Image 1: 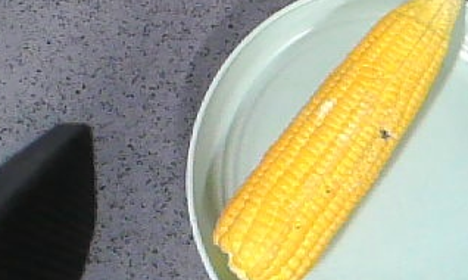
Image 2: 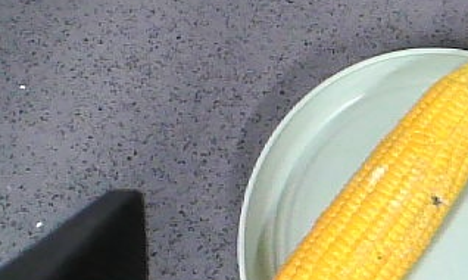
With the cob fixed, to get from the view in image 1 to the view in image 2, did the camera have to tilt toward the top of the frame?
Yes.
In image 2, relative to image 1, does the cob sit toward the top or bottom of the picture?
Bottom.
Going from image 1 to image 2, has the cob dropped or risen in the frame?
Dropped.
